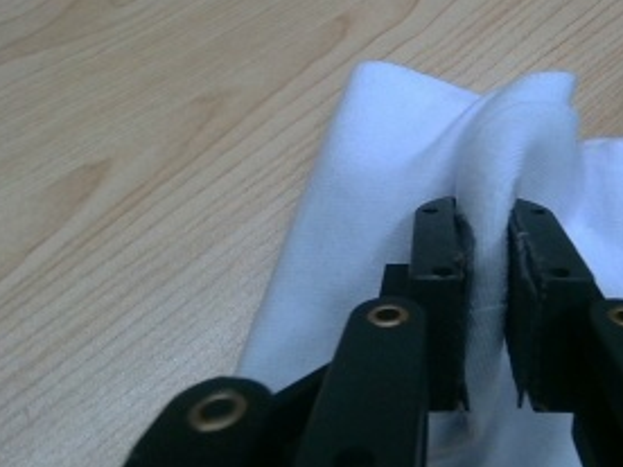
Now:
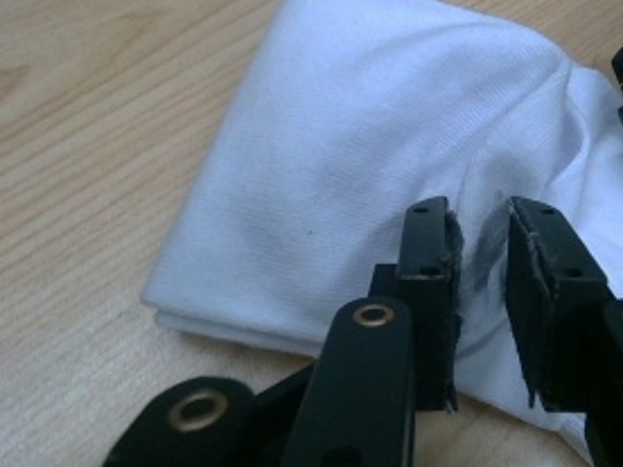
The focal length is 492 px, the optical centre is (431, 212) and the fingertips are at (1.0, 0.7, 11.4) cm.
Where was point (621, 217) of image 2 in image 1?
out of view
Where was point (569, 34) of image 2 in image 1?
out of view
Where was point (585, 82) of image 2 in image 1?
out of view
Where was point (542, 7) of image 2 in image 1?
[612, 56]
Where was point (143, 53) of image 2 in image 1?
[214, 137]
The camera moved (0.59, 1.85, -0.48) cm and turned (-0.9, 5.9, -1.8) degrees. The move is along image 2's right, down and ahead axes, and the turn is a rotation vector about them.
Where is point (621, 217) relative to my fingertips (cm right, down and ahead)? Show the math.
Same point in image 1: out of view, so can't triangulate
Depth by eye ≈ 11.5 cm
Right of the camera = (x - centre x) * depth / focal length = (621 - 431) * 11.5 / 492 = 4.4 cm
Down from the camera = (y - centre y) * depth / focal length = (217 - 212) * 11.5 / 492 = 0.1 cm
From the fingertips = (right, down, depth) - fingertips = (4.4, 0.1, 11.5) - (1.0, 0.7, 11.4) = (3.4, -0.6, 0.1) cm
Between the fingers? maybe
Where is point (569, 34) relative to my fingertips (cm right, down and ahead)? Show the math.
Same point in image 1: out of view, so can't triangulate
Depth by eye ≈ 16.4 cm
Right of the camera = (x - centre x) * depth / focal length = (569 - 431) * 16.4 / 492 = 4.6 cm
Down from the camera = (y - centre y) * depth / focal length = (34 - 212) * 16.4 / 492 = -5.9 cm
From the fingertips = (right, down, depth) - fingertips = (4.6, -5.9, 16.4) - (1.0, 0.7, 11.4) = (3.6, -6.6, 5.0) cm
Between the fingers? no
